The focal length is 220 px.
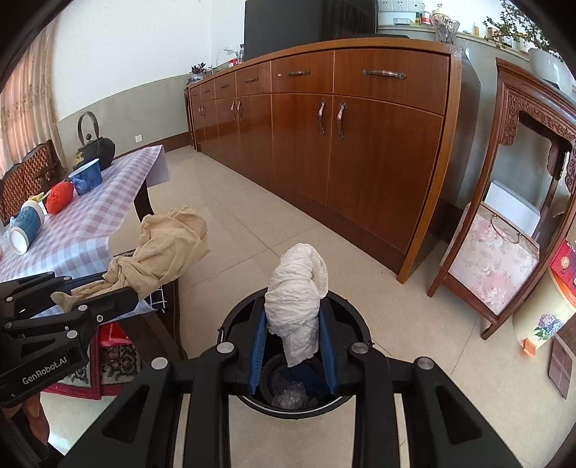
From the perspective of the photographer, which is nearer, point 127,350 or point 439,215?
point 127,350

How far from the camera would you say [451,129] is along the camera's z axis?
371mm

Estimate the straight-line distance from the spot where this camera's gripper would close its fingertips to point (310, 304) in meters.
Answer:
0.025

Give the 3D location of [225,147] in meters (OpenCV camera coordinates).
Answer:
(-0.482, -0.743, 1.461)

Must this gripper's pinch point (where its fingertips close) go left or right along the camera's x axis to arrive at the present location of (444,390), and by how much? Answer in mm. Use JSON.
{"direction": "right", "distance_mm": 49}

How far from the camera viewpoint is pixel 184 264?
0.501ft

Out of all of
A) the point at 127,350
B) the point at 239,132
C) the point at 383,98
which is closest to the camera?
the point at 127,350

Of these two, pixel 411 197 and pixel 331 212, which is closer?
pixel 411 197

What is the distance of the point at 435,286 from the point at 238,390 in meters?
0.748

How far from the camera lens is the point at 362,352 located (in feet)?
0.239

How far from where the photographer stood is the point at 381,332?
1.860 ft

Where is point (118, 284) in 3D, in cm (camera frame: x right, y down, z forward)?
(-12.6, 2.6, 12.4)

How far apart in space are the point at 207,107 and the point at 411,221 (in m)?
1.717

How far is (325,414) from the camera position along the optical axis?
401mm

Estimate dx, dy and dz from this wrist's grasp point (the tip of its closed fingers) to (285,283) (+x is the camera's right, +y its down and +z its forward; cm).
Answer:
(-0.4, -1.9, -1.6)

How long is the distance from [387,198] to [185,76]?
2728mm

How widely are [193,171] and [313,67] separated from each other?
4.407ft

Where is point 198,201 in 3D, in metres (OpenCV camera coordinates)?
(-0.537, -0.270, 1.182)

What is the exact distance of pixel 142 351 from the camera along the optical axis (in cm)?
33.1

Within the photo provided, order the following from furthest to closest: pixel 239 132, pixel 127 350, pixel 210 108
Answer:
pixel 210 108 → pixel 239 132 → pixel 127 350

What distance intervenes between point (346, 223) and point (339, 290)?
28.3 cm

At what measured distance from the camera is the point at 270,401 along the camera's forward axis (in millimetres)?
410

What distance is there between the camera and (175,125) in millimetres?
2153

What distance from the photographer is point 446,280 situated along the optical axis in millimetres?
581

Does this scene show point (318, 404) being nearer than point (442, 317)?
Yes

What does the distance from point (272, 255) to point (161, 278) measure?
2.232ft

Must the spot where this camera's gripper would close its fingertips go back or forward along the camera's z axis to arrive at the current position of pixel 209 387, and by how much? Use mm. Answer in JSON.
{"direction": "back", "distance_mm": 74}
